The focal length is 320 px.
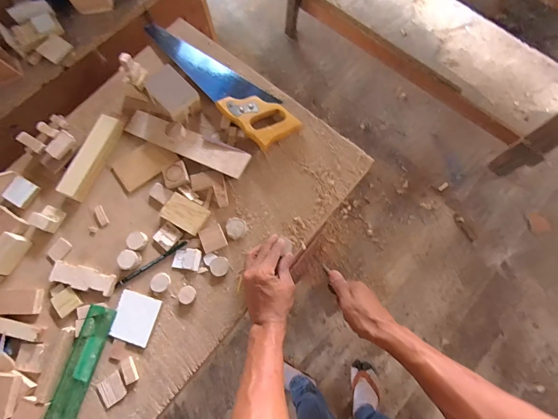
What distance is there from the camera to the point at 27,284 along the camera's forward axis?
0.540 metres

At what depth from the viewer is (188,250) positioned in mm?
556

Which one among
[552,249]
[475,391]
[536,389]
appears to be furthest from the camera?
[552,249]

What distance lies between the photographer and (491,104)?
142.9 cm

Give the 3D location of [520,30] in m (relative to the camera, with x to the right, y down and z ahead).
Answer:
(0.689, -0.510, 0.913)

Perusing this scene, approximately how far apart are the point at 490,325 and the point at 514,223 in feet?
1.410

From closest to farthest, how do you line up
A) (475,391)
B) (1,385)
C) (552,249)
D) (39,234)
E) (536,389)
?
1. (475,391)
2. (1,385)
3. (39,234)
4. (536,389)
5. (552,249)

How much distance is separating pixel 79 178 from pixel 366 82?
1.296 m

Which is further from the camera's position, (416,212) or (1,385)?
(416,212)

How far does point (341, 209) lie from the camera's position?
136.0cm

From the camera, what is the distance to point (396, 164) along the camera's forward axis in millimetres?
1416

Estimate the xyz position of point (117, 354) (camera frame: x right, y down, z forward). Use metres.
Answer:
(-0.260, 0.233, 0.516)

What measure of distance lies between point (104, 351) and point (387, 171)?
1229 mm

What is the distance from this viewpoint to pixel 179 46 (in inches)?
26.07

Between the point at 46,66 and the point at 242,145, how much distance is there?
441mm

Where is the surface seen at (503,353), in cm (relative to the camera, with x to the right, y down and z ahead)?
(83.3, 53.4, 118.7)

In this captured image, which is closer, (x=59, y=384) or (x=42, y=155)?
(x=59, y=384)

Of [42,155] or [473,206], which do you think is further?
[473,206]

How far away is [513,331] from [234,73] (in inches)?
53.03

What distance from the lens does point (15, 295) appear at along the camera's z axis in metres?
0.533

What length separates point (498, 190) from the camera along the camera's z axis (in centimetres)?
135.2

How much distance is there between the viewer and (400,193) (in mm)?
1377

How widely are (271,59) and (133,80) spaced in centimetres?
107.2
